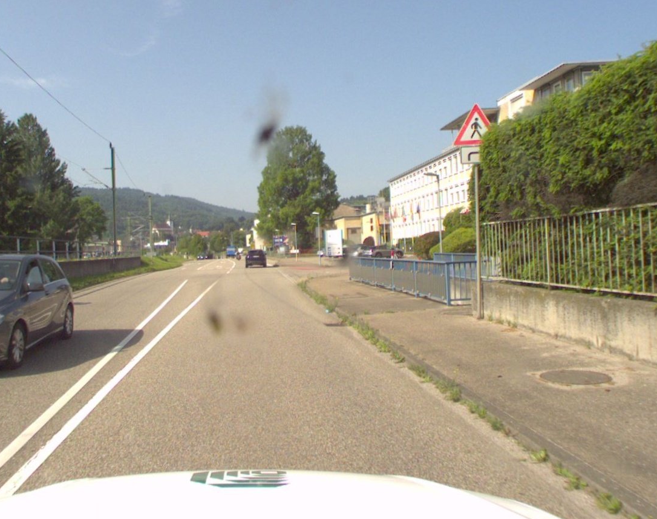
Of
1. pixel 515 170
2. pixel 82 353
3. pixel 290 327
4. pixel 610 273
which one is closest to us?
pixel 610 273

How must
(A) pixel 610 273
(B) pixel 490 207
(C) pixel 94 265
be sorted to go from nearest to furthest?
1. (A) pixel 610 273
2. (B) pixel 490 207
3. (C) pixel 94 265

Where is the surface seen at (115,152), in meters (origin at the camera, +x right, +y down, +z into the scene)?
(-17.56, -8.56, 45.32)

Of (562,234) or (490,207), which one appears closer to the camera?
(562,234)

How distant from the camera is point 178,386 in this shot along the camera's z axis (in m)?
6.76

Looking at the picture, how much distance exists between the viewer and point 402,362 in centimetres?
827

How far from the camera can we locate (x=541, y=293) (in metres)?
9.29

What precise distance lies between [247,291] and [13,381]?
16442 millimetres

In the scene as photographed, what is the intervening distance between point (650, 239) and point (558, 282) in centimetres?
259

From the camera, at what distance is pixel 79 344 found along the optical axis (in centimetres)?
963

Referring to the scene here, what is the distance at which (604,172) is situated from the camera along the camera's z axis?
7.85m

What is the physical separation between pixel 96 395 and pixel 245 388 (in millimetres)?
1683

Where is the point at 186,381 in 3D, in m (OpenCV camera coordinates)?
(-1.76, 1.46, 6.92)

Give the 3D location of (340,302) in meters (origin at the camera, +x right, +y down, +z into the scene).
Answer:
(0.18, 1.16, 16.66)

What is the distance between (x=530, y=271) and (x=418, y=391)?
4129 mm

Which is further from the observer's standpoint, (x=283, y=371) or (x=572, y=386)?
(x=283, y=371)

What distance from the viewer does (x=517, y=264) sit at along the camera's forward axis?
34.3ft

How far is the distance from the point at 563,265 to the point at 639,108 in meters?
2.68

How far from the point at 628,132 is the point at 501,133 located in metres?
3.21

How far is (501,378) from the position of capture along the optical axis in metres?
6.85

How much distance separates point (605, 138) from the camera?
24.1 feet

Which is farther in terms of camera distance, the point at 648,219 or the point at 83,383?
the point at 648,219

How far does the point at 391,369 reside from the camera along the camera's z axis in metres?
7.88
